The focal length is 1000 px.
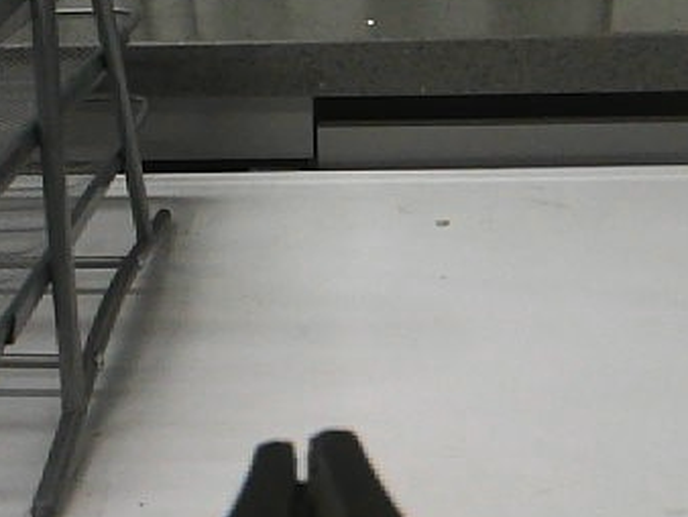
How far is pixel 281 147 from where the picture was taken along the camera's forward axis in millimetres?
706

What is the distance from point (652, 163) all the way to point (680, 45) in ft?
0.285

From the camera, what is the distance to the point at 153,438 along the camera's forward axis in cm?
43.6

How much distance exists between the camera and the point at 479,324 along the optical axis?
0.521 meters

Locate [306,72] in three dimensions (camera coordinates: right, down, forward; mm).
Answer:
(-25, -125, 669)

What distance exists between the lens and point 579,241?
0.605 meters

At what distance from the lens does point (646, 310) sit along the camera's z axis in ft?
1.744

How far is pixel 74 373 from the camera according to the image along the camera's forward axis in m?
0.427

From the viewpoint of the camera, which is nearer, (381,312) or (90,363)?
(90,363)

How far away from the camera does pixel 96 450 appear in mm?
429

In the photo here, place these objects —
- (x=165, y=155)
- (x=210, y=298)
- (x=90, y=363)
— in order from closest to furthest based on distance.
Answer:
1. (x=90, y=363)
2. (x=210, y=298)
3. (x=165, y=155)

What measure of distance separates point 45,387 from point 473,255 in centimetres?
25.4

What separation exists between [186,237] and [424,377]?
0.672 ft

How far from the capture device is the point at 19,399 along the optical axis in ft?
1.514

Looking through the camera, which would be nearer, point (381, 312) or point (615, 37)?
point (381, 312)

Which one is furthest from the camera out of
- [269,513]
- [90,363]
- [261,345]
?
[261,345]

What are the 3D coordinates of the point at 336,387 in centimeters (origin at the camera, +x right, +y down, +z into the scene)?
(-0.3, 6.0, 47.0)

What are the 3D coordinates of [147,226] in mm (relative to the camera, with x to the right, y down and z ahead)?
(-114, -18, 575)

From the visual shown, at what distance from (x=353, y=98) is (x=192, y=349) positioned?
26.8 centimetres

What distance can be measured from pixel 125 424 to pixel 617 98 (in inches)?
16.52

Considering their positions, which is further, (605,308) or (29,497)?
(605,308)

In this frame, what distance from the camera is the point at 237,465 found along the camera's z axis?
0.419 m

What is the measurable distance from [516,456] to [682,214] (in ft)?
0.902
